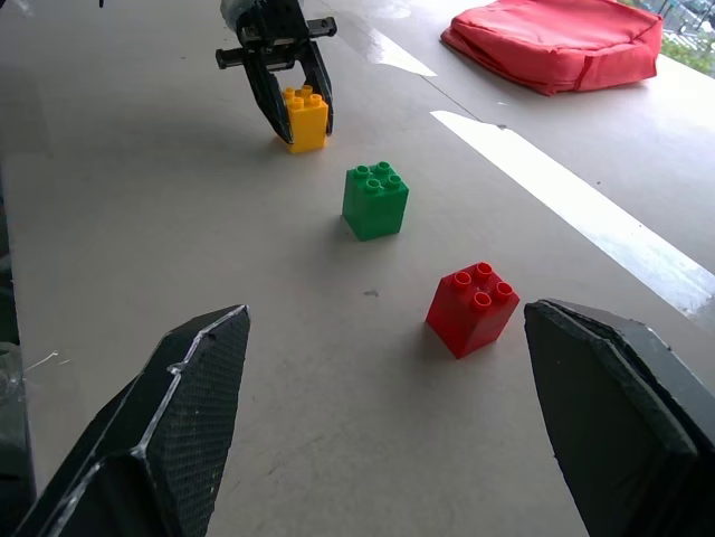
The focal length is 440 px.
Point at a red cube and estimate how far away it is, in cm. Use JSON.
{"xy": [473, 307], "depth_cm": 21.4}
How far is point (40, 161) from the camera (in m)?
0.323
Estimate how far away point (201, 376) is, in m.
0.074
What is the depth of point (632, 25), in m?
0.524
